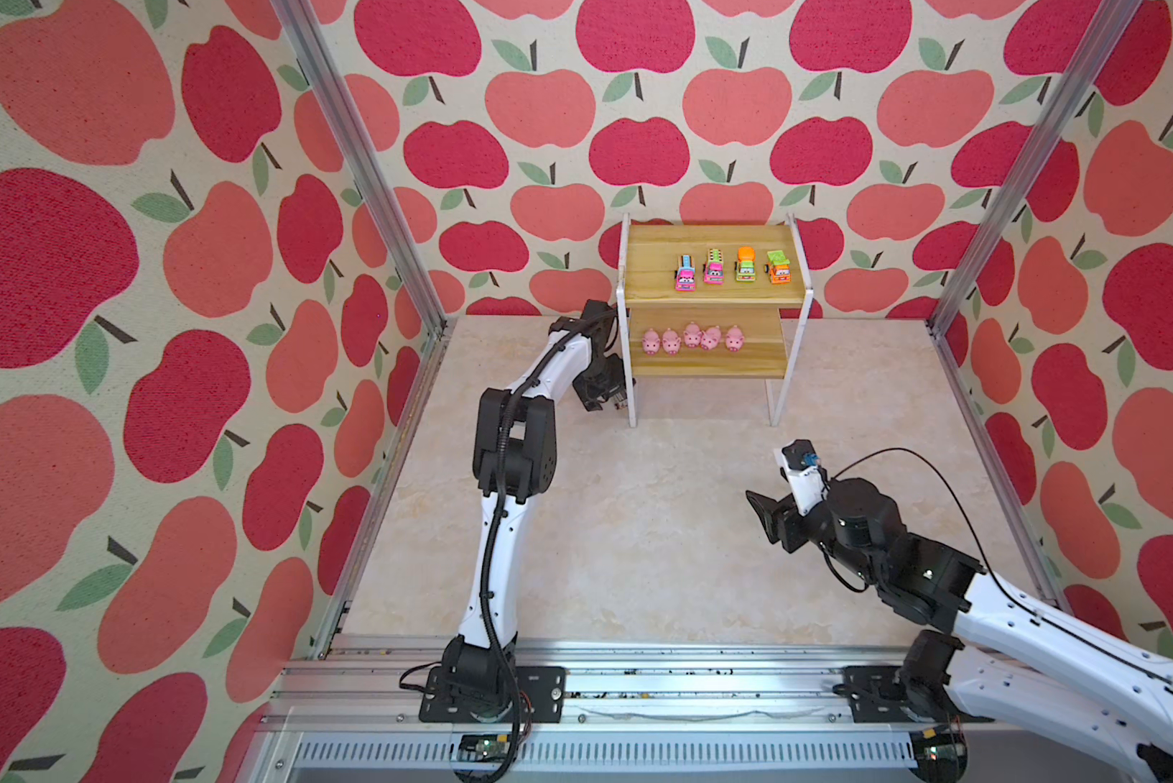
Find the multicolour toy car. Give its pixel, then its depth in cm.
(778, 267), 80.8 cm
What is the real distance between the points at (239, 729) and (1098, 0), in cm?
158.5
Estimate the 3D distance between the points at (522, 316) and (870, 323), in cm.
82.2
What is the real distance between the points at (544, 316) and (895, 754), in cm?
103.5
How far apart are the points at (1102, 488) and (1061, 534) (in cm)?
13.8
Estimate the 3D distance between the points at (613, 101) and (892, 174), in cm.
53.9
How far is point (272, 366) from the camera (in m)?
0.744
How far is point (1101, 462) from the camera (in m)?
0.805
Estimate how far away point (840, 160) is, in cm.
98.5
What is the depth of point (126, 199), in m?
0.536
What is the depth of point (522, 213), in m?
1.061
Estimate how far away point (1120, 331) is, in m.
0.773
